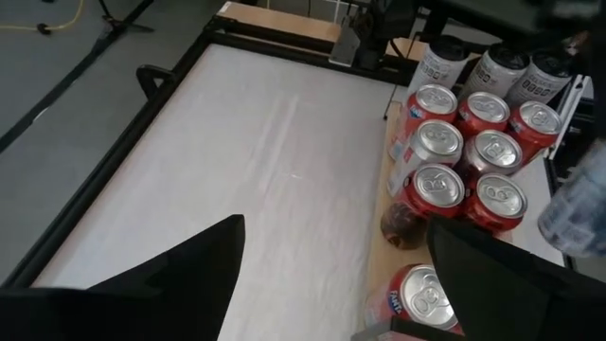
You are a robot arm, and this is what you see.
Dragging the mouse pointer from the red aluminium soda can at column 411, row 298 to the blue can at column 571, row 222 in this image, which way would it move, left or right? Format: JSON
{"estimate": "right"}

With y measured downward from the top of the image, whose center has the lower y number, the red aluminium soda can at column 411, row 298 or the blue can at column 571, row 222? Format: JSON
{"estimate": "the blue can"}

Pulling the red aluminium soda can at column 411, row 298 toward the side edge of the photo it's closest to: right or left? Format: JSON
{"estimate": "right"}

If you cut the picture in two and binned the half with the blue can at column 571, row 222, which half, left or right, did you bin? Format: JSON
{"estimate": "right"}

